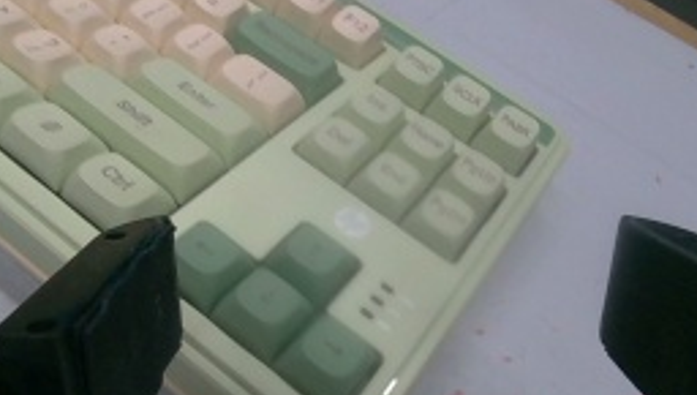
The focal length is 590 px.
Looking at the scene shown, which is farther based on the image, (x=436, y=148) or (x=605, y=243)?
(x=605, y=243)

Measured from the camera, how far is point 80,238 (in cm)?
14.0

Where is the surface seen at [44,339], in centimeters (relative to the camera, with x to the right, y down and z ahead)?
(-3.2, 1.5, 6.2)

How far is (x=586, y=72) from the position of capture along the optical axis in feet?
1.061

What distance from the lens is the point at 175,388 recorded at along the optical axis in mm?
137

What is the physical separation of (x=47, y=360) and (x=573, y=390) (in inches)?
6.40

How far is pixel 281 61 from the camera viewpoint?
7.48 inches

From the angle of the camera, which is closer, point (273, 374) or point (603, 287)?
point (273, 374)

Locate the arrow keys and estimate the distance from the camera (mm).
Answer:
(279, 298), 136 mm

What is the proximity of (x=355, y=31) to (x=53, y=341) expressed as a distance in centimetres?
16.4

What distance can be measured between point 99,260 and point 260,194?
0.084 metres

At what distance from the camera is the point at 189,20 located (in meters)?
0.195

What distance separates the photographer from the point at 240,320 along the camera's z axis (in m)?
0.133

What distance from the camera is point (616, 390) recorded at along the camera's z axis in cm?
18.6

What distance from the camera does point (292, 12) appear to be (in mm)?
210

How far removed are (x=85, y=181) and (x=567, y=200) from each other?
0.606 feet

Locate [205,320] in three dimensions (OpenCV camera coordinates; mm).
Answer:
(-33, 28, 135)

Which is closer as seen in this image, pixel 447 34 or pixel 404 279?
pixel 404 279
